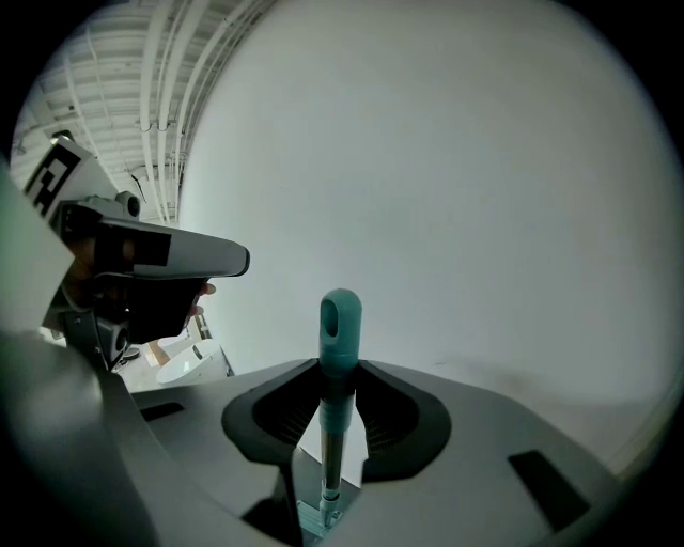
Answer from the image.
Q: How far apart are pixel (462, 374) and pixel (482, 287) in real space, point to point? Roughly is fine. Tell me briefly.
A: Looks like 11 cm.
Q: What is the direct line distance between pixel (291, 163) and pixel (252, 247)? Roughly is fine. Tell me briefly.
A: Straight line: 21 cm.
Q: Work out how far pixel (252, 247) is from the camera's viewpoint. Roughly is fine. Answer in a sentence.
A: It's 35 cm away.
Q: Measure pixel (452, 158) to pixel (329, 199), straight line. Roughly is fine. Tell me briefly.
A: Close to 15 cm.
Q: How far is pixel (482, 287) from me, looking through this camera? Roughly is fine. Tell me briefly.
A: Around 12 cm.
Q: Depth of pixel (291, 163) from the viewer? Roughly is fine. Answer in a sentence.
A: I'd say 23 cm.
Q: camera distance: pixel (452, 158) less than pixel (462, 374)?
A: Yes.
